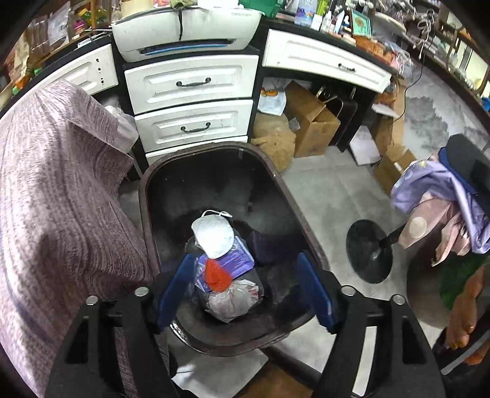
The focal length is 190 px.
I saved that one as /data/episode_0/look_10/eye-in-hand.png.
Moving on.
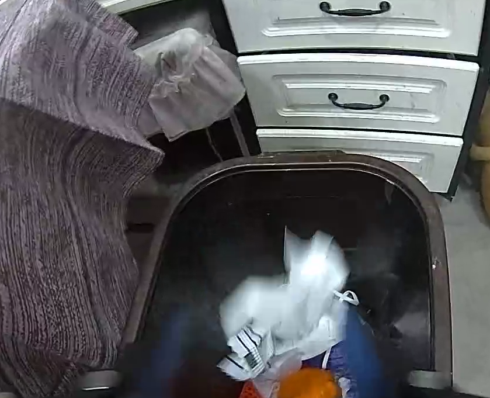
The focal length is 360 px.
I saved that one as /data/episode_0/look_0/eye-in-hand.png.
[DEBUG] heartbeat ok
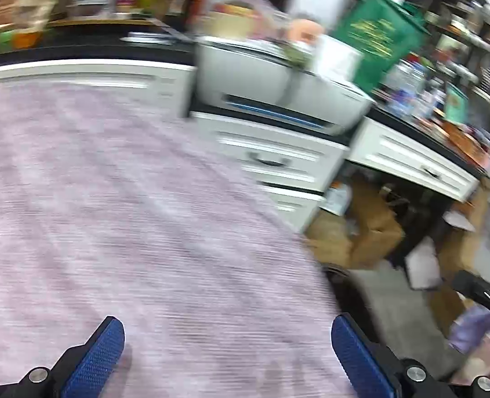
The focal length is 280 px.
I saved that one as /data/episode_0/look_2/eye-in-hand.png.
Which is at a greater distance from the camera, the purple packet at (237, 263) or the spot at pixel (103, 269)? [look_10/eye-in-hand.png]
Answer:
the purple packet at (237, 263)
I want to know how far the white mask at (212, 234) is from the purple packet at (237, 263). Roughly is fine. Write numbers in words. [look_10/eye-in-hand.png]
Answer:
ninety-five millimetres
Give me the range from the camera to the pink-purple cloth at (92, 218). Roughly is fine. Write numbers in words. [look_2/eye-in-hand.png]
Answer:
one hundred seventy-five millimetres
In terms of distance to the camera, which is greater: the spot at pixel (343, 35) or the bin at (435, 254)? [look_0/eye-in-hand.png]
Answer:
the spot at pixel (343, 35)
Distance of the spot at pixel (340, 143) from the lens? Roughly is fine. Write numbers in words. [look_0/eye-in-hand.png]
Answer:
seven hundred fifteen millimetres
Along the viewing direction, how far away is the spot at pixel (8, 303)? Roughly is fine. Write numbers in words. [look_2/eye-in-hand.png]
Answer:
one hundred seven millimetres
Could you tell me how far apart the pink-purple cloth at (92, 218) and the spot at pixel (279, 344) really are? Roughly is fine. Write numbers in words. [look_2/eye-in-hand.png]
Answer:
one hundred fifty-one millimetres
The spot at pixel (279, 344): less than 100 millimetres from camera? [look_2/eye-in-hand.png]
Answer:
no
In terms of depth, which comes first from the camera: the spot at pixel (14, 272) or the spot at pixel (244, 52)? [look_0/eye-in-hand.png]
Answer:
the spot at pixel (14, 272)
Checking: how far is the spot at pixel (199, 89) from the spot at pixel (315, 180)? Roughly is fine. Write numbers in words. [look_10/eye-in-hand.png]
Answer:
seven hundred eighty-two millimetres
